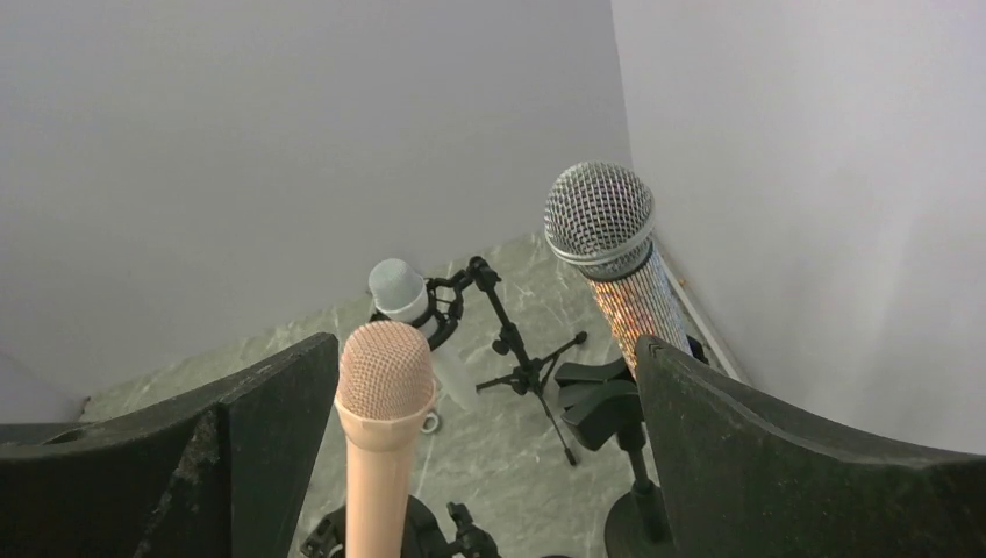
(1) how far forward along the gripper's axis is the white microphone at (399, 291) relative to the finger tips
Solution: roughly 20.1 cm
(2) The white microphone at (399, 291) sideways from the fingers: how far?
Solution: left: 8.8 cm
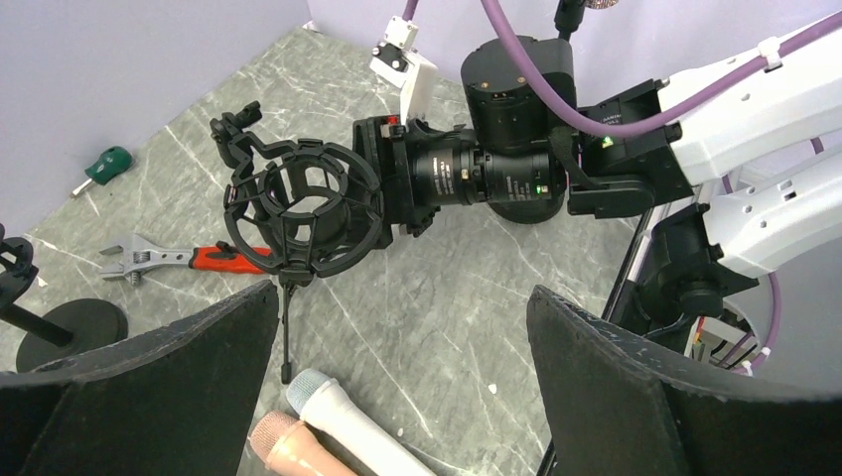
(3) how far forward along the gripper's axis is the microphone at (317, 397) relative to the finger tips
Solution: roughly 6.0 cm
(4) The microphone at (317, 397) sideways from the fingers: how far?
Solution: left: 9.2 cm
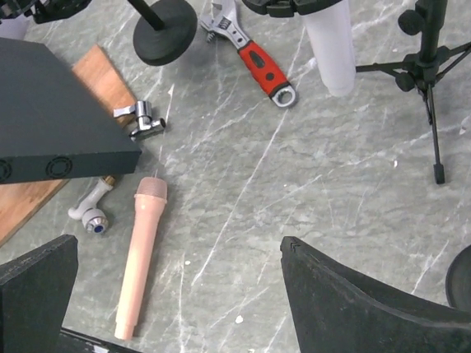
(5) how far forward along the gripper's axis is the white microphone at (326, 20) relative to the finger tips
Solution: roughly 18.7 cm
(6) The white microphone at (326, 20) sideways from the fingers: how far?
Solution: right: 10.5 cm
